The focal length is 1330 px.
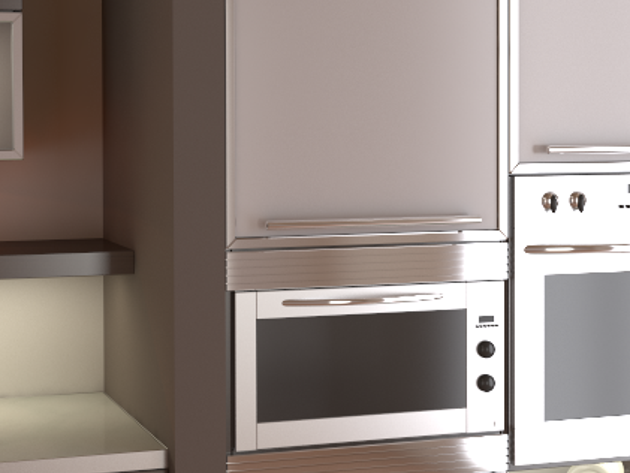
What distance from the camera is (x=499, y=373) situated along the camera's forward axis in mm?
2733

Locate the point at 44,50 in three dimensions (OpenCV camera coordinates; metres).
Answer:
(-0.61, -0.42, 2.93)

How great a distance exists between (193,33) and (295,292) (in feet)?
1.74

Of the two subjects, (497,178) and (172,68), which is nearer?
(172,68)

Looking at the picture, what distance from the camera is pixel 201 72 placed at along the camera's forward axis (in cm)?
245

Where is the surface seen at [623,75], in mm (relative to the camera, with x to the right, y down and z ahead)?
(634, -334, 2795)

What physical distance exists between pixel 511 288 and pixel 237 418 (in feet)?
2.06

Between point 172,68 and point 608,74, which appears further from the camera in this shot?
point 608,74

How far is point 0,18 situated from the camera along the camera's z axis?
8.47ft

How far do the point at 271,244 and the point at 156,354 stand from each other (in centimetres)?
32

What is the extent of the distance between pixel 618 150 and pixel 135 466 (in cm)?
116

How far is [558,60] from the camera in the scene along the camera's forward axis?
274cm

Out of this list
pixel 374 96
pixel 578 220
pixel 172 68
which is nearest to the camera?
pixel 172 68

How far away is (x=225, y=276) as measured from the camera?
250cm

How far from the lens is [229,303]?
2529 millimetres

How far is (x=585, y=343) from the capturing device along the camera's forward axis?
9.18ft

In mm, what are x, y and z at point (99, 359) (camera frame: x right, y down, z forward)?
(-494, 283, 3037)

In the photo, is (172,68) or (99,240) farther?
(99,240)

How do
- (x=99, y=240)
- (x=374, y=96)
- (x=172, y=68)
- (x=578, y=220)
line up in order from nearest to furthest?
(x=172, y=68)
(x=374, y=96)
(x=578, y=220)
(x=99, y=240)

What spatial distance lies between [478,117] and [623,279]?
0.47 m

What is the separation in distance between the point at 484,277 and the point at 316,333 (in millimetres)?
372

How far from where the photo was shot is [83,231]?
300 centimetres

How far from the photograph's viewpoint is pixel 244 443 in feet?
8.35
